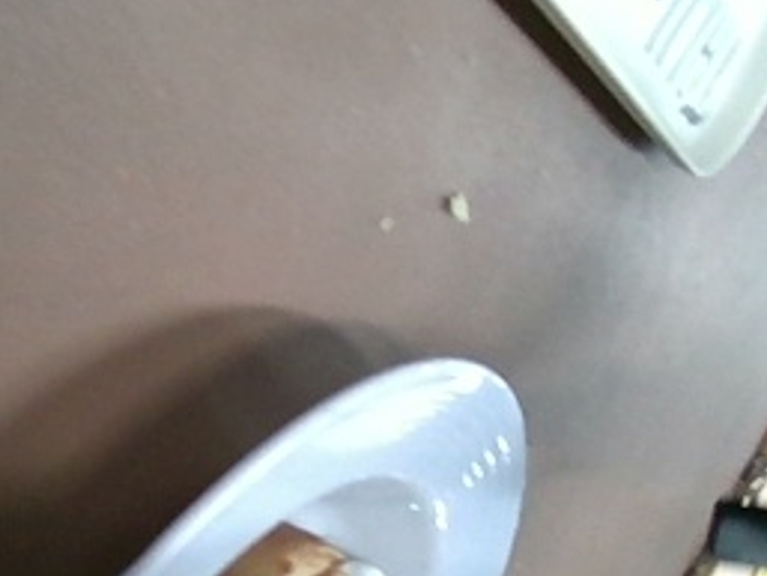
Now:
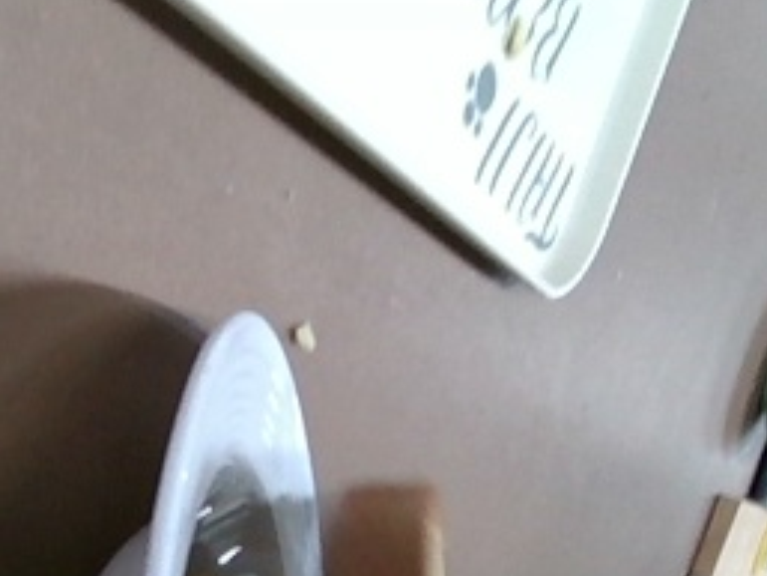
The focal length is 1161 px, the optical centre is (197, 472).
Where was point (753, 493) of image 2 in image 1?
out of view
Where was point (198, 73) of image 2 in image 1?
out of view
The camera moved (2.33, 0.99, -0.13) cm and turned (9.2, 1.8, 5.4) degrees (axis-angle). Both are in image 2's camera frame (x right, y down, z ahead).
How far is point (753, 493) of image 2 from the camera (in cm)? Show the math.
Match in image 1: out of view, so can't triangulate
Estimated depth ≈ 97.0 cm
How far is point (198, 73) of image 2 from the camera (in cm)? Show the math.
Match in image 1: out of view, so can't triangulate
Estimated depth ≈ 22.7 cm
